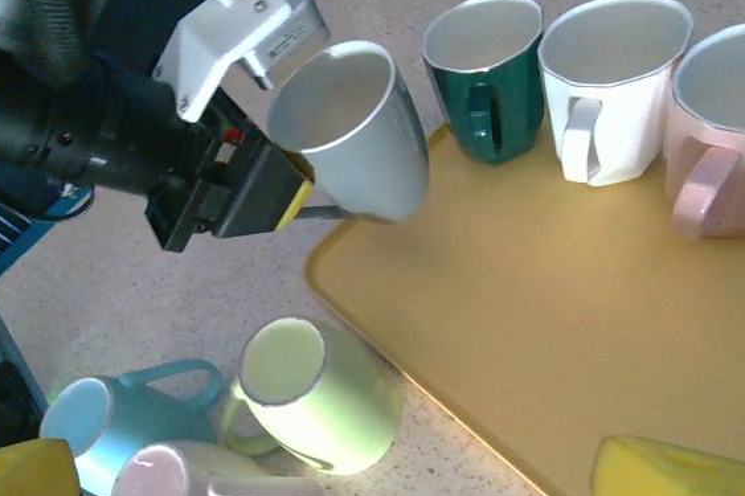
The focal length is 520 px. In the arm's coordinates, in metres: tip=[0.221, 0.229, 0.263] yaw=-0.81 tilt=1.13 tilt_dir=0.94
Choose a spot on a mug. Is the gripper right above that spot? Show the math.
Mug: pixel (356, 135)
Spot straight below the gripper: below the image
Error right in the image ≈ -0.014 m
Error up in the image ≈ 0.191 m
Image right, in the arm's axes = (cos(yaw), sin(yaw)) = (cos(-0.81), sin(-0.81)) = (0.689, -0.724)
Image up, in the arm's axes = (-sin(yaw), cos(yaw)) = (0.724, 0.689)
Move = error right × image right + error up × image up = -0.014 × (0.689, -0.724) + 0.191 × (0.724, 0.689) = (0.129, 0.142) m
Target = tip + move = (0.221, 0.229) + (0.129, 0.142) = (0.350, 0.371) m
Distance to move = √(0.129² + 0.142²) = 0.192 m
Lined up (within 0.02 m)? 0.192 ≥ 0.02, so no
